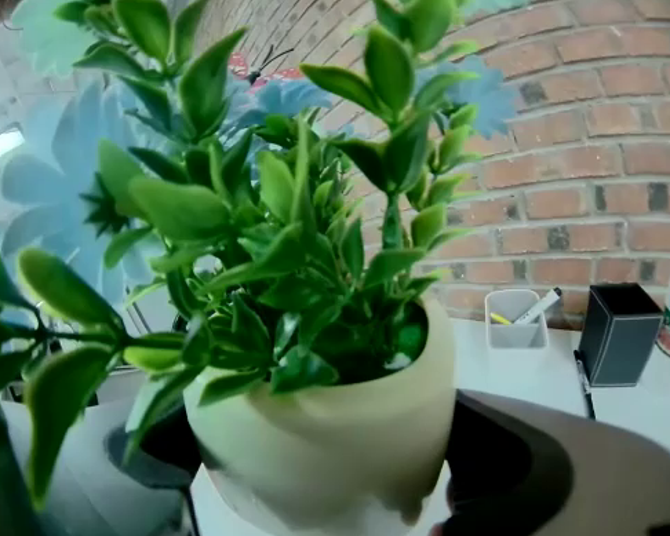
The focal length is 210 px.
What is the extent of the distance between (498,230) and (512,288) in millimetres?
115

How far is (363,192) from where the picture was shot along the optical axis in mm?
494

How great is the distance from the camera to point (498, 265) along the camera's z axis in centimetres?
34.5

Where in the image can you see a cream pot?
[349, 396]

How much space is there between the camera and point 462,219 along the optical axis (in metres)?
0.37

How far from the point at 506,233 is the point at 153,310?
82.9 centimetres

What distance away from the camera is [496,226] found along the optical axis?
0.33m

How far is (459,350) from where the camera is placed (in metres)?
0.35

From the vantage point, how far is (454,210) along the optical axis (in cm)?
37.0

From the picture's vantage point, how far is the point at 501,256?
0.34 meters

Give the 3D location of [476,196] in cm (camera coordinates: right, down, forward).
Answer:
(25.4, -13.3, 33.4)

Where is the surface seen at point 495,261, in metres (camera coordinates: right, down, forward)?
(0.305, -0.019, 0.347)

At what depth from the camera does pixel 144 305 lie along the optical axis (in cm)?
43.0
